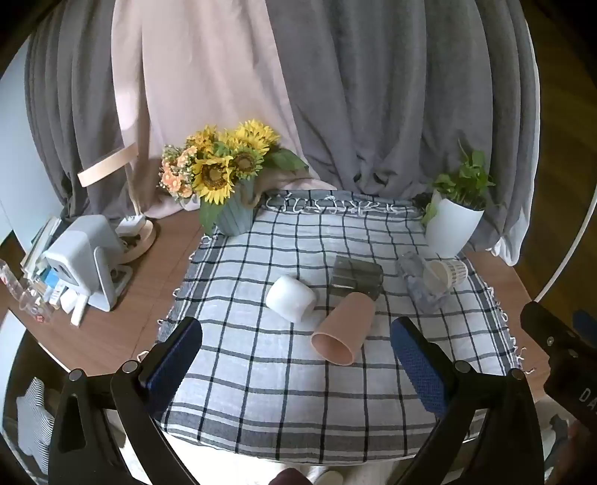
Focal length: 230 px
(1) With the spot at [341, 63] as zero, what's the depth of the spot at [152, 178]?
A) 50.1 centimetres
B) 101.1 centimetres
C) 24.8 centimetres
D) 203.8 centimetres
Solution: C) 24.8 centimetres
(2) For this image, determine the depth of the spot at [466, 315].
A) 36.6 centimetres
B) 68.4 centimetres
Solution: A) 36.6 centimetres
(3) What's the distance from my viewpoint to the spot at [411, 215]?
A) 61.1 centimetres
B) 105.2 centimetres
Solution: A) 61.1 centimetres
